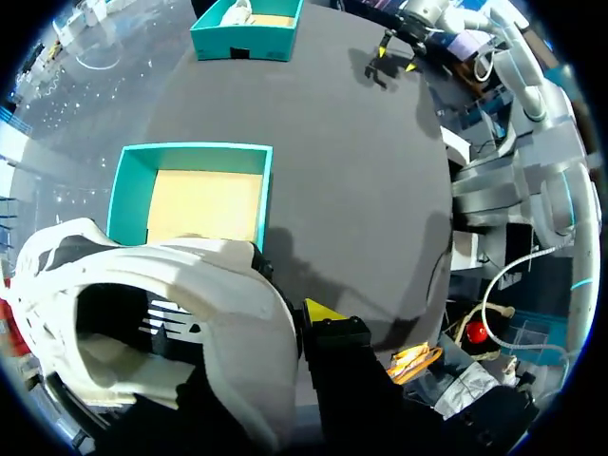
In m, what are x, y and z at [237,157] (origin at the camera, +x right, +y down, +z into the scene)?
(-0.106, -0.124, 0.337)

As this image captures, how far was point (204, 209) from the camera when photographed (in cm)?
40.9

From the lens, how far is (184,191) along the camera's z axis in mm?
403

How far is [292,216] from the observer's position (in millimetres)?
448

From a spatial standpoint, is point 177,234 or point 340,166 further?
point 340,166

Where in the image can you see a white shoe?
(191, 286)

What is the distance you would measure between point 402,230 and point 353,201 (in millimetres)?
167

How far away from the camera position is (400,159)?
1.683ft

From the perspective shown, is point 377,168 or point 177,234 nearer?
point 177,234

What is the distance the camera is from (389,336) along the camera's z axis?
1.551ft

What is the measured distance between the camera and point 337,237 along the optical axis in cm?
46.3

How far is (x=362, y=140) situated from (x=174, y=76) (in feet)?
2.028

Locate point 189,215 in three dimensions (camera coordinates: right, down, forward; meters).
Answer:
(-0.235, -0.024, 0.402)

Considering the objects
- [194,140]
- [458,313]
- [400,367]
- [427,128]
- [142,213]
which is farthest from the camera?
[458,313]

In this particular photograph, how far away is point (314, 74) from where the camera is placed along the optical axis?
0.487 metres

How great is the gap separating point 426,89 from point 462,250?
828 millimetres

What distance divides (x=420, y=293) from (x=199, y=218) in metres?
0.630

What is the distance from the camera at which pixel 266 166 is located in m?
0.305
